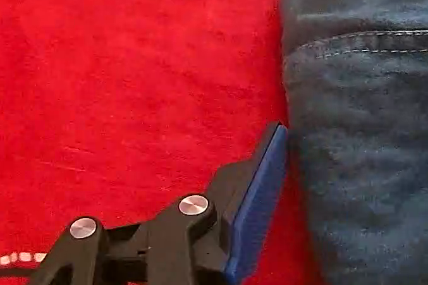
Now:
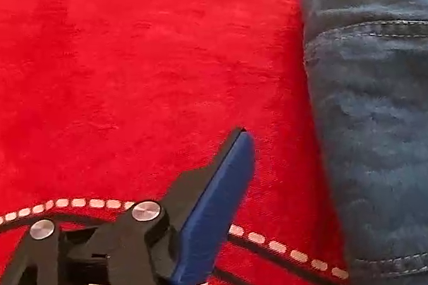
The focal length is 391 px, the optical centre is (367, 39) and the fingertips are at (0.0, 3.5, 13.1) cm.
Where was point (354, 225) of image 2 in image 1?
out of view
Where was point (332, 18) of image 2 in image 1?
[314, 26]
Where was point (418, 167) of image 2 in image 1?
[423, 219]
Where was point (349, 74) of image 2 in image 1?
[338, 103]
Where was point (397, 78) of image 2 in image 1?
[398, 105]
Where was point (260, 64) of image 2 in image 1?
[238, 81]
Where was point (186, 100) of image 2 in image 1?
[155, 130]
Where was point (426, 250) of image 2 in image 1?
out of view
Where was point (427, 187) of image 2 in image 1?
out of view
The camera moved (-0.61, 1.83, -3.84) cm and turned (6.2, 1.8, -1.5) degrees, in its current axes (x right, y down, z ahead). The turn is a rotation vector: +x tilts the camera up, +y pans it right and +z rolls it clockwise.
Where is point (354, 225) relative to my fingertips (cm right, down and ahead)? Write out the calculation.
Same point in image 1: out of view, so can't triangulate
Estimated depth ~ 12.6 cm
Right of the camera ~ -0.4 cm
Down from the camera ~ 6.6 cm
Offset = (right, down, depth) - fingertips = (-0.4, 6.6, 12.6) - (0.0, 3.5, 13.1) = (-0.4, 3.1, -0.5) cm
Between the fingers? no
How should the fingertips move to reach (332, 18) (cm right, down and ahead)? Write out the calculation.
Same point in image 1: (314, 26)
Lens distortion: small
With the camera's turn undone = (314, 26) rotated by (-6.2, -1.8, 1.5) degrees = (301, 67)
Shift in y = 67 - 18 = 49 px
Pixels from centre = 67 - 39 = 28 px
Depth = (focal length * move down - pixels from centre * move ahead) / shift = (391 * 1.83 - 28 * (-3.84)) / 49 = (715.53 - (-107.52)) / 49 = 823.05 / 49 = 16.8 cm
Right of the camera = (x - centre x) * depth / focal length = (332 - 367) * 16.8 / 391 = -1.5 cm
Down from the camera = (y - centre y) * depth / focal length = (18 - 39) * 16.8 / 391 = -0.9 cm
Offset = (right, down, depth) - fingertips = (-1.5, -0.9, 16.8) - (0.0, 3.5, 13.1) = (-1.5, -4.4, 3.7) cm
Between the fingers? no
